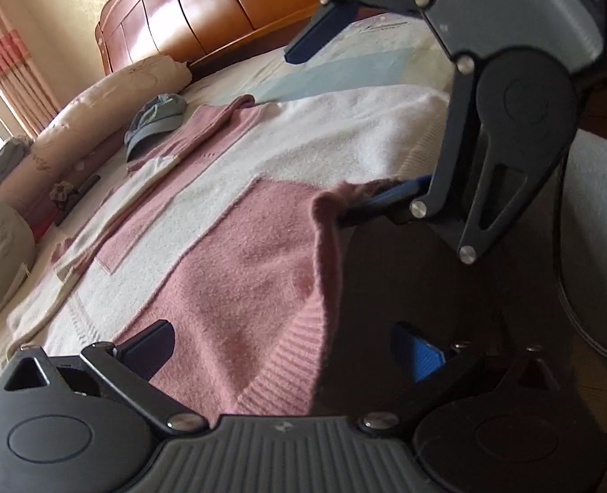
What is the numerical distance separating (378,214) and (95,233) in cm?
37.8

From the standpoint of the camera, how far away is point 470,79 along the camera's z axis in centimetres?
10.8

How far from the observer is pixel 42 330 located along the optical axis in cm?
28.4

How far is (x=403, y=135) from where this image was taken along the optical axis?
233mm

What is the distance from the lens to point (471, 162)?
0.404ft

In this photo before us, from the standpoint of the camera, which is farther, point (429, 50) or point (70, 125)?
point (70, 125)

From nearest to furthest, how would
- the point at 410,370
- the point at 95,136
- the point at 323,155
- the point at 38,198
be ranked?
the point at 410,370
the point at 323,155
the point at 38,198
the point at 95,136

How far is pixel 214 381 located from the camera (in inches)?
6.19

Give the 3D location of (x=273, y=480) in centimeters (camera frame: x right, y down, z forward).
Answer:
(-0.4, 3.8, 4.5)

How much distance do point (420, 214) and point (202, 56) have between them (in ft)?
3.839

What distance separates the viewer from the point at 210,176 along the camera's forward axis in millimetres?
326

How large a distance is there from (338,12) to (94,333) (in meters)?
0.284

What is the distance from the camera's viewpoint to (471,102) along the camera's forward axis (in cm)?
11.1

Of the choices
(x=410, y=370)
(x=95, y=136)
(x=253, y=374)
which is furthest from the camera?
(x=95, y=136)

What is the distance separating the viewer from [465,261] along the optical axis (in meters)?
0.122

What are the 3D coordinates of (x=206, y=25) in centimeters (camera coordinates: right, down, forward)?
(-31.1, -73.5, 89.4)

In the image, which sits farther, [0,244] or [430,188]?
[0,244]

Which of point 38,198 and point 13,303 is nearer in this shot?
point 13,303

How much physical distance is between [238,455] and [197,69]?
1.253m

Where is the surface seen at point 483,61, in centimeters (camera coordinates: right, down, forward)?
(7.3, -7.3, 10.4)

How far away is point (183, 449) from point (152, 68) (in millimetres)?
1153

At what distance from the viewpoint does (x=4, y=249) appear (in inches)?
18.71

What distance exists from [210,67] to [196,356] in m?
1.105
